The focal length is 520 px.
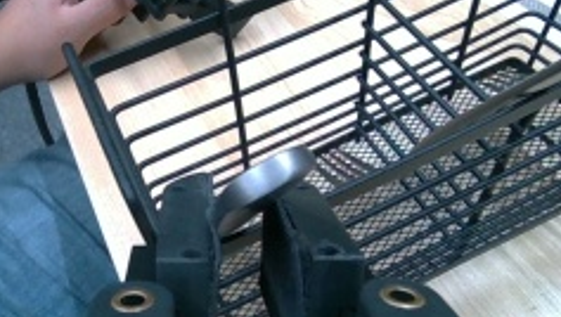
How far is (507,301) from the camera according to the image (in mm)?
238

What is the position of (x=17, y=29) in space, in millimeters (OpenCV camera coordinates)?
(-179, -89, 330)

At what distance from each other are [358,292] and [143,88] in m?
0.29

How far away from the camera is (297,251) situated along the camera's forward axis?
79mm

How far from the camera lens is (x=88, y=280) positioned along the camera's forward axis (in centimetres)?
34.9

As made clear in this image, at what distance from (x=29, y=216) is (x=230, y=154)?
175 millimetres

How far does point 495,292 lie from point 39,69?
0.31 metres

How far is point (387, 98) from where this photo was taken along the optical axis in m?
0.32

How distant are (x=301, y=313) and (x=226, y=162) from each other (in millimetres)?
222

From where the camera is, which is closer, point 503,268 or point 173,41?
point 173,41

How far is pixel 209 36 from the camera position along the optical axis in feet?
1.21

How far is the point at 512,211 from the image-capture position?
23.5 centimetres

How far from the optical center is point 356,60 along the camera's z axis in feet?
1.12

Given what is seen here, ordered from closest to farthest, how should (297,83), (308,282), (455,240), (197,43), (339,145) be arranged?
(308,282)
(455,240)
(339,145)
(297,83)
(197,43)

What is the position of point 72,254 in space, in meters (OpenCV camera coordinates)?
(-0.150, 0.070, 0.352)

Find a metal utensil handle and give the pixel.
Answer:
(268,180)

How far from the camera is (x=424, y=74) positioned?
0.32m

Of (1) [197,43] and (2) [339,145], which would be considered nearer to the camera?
(2) [339,145]
